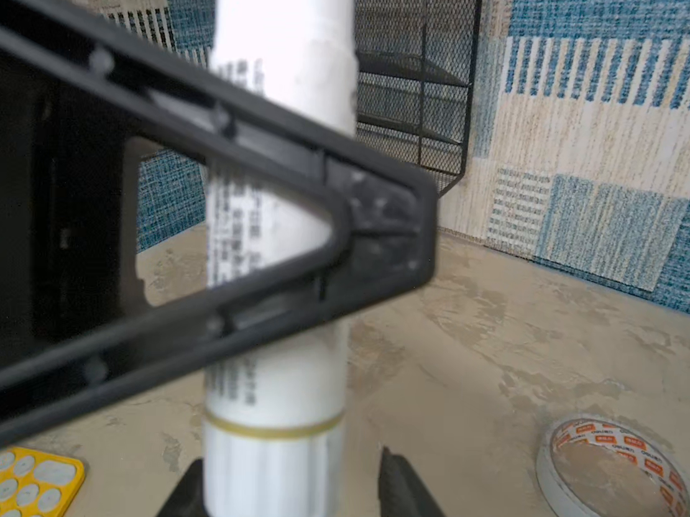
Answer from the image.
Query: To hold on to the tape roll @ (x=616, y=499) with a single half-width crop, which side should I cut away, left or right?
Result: left
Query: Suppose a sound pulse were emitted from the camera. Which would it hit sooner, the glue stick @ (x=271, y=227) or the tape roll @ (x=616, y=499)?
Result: the glue stick
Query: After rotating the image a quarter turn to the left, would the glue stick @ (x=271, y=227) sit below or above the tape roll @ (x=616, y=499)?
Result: below
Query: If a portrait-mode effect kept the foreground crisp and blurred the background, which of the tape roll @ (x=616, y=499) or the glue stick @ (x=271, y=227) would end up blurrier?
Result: the tape roll
